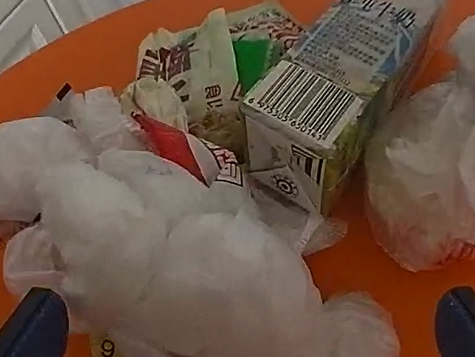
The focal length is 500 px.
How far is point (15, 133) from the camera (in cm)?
16.8
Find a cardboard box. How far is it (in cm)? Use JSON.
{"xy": [315, 108], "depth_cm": 17.0}
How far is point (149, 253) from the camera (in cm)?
11.5
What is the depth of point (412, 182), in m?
0.153
